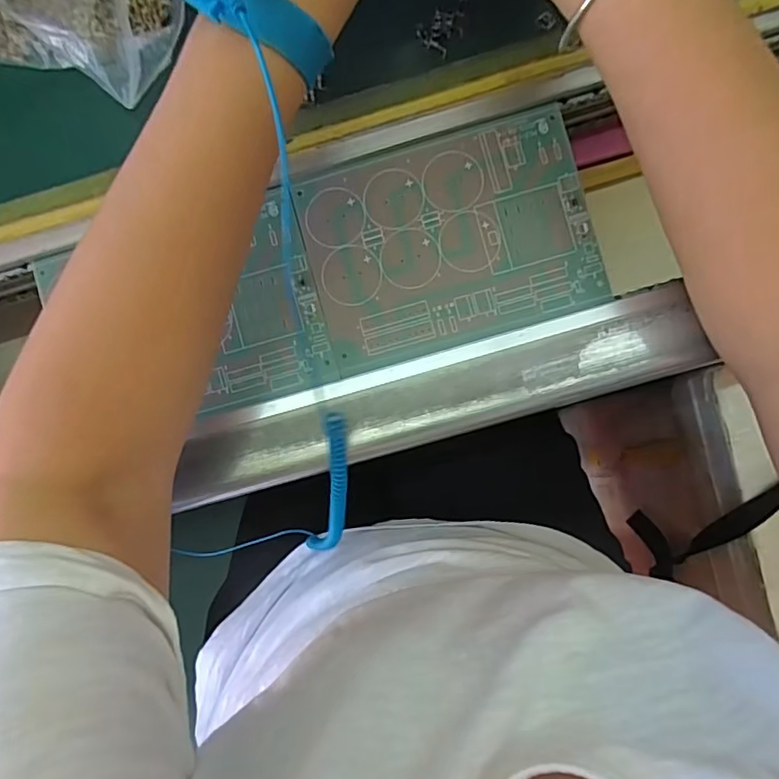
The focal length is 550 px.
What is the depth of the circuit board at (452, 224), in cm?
33.5
